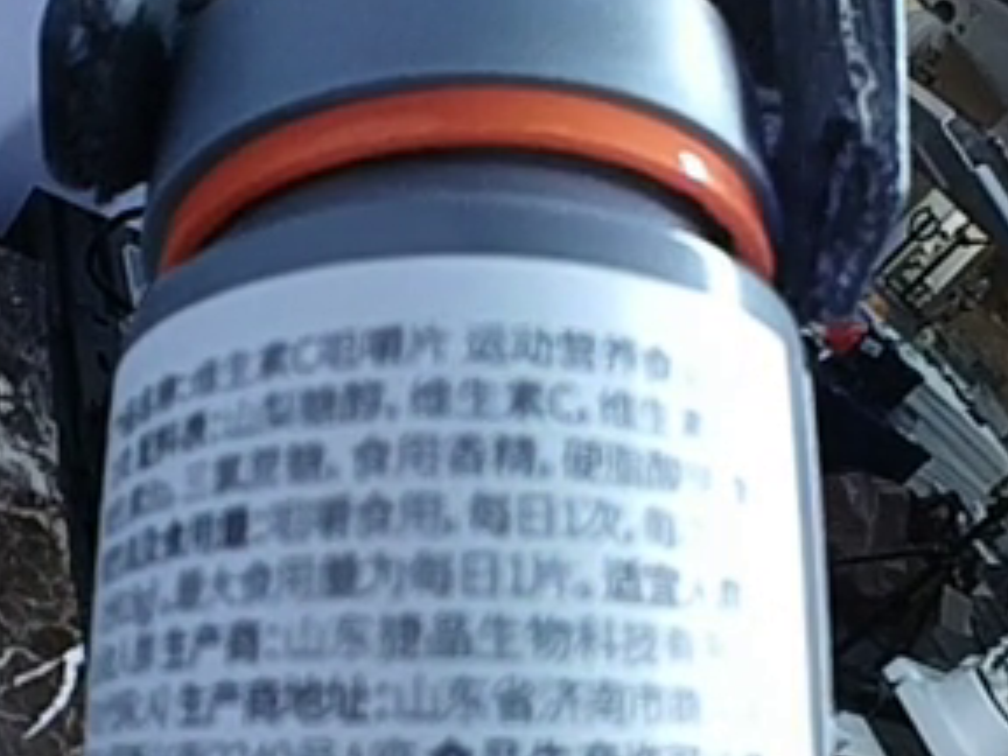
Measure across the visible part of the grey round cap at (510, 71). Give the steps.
True size: about 4.1 cm
Endpoints: (171, 105), (732, 50)
Size in the image = sqrt((732 - 171)^2 + (105 - 50)^2) = 564 px
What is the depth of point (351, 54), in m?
0.07
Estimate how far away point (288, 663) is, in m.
0.06
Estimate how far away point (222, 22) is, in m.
0.08
